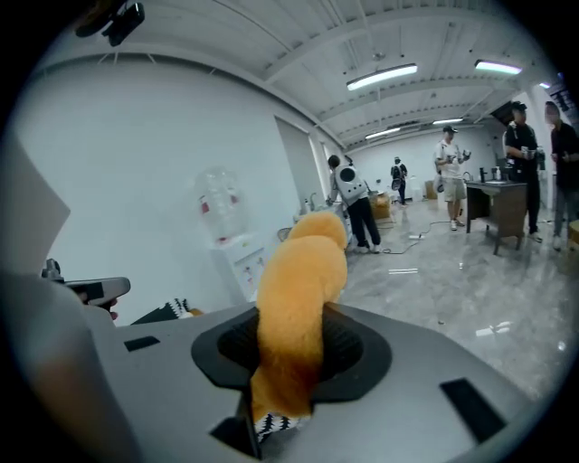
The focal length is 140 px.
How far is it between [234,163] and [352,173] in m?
1.406

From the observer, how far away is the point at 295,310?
8.1 centimetres

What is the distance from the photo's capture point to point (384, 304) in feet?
3.247

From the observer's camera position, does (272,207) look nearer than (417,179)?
Yes

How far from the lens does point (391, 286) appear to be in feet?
3.806

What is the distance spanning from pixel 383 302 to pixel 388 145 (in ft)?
18.508

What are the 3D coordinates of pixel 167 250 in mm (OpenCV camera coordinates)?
(-795, 111, 689)

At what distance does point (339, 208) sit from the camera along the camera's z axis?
1949 mm

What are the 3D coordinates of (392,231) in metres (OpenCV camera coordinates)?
(2.037, -0.032, 2.484)

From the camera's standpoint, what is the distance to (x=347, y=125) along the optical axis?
3.627 meters

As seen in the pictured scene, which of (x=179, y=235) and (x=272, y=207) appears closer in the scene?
(x=179, y=235)

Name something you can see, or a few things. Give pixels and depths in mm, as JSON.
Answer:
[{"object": "pillow", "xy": [298, 290], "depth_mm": 86}]

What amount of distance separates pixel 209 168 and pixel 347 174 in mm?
1586

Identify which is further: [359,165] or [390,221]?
[359,165]

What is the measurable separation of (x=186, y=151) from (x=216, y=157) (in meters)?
0.259

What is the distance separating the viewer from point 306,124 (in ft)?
9.016

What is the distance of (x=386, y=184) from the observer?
14.695 feet

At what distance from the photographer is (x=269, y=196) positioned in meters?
1.503
